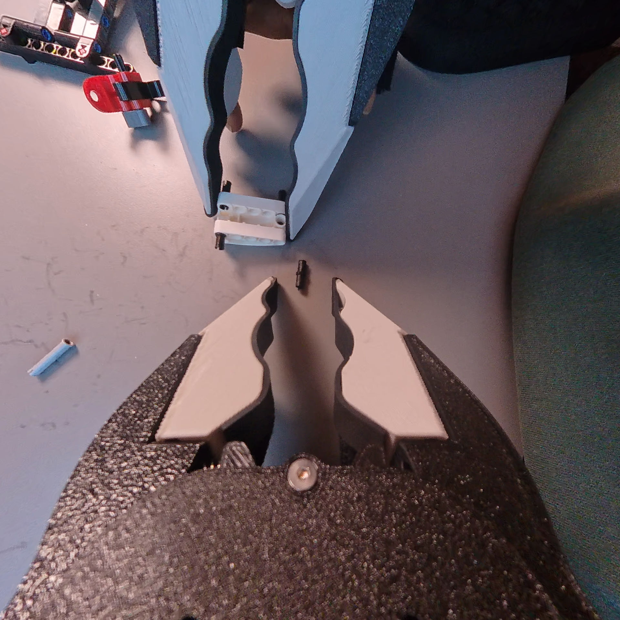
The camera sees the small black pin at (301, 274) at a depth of 0.151 metres.
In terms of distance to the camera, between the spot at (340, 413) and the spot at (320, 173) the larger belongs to the spot at (320, 173).
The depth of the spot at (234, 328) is 0.098 metres.
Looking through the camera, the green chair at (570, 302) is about 0.120 metres away.
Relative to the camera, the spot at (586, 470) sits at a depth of 0.104 metres.
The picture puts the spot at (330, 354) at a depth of 0.150 metres.
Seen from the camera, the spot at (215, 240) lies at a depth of 0.157 metres.
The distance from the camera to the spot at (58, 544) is 0.046 metres.
